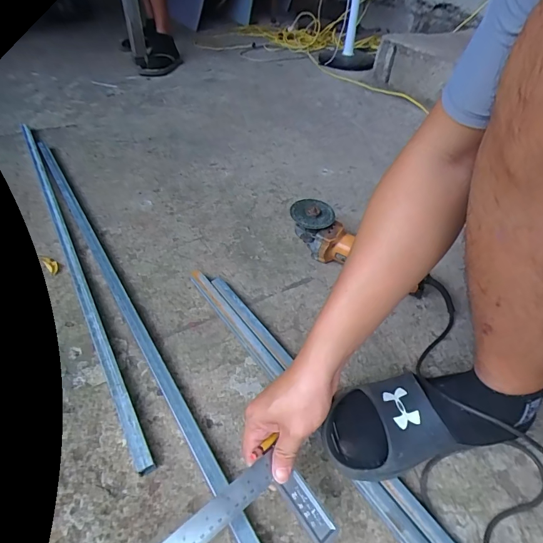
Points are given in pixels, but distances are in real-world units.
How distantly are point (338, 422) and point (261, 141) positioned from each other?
0.846 m

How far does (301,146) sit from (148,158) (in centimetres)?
43.6

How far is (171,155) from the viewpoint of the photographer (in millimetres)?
986

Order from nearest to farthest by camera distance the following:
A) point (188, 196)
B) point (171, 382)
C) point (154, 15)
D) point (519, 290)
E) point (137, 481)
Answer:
point (519, 290) < point (137, 481) < point (171, 382) < point (188, 196) < point (154, 15)

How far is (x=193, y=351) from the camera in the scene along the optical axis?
1.864 feet

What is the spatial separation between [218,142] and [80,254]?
1.770 ft

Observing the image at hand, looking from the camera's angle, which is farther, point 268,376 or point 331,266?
point 331,266

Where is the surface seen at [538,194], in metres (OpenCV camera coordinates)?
(0.157, -0.045, 0.214)

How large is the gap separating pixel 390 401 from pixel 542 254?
0.281m

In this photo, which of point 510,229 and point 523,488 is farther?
point 523,488

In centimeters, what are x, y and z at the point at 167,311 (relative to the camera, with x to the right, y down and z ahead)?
(-17.8, 6.8, 62.0)

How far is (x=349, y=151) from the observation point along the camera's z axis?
1095mm

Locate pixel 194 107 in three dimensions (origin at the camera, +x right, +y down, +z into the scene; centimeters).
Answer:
(-25.5, -54.5, 121.2)

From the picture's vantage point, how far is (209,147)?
3.399 feet

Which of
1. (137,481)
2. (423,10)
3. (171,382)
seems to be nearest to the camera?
(137,481)

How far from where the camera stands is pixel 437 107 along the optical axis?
0.323 metres

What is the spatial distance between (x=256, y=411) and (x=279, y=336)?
0.737 ft

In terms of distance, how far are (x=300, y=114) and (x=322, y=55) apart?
0.719 metres

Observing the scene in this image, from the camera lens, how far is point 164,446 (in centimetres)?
46.5

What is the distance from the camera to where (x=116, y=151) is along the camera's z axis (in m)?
0.979

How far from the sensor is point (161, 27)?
170.4cm

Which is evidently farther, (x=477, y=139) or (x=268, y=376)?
(x=268, y=376)

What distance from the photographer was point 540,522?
0.435m
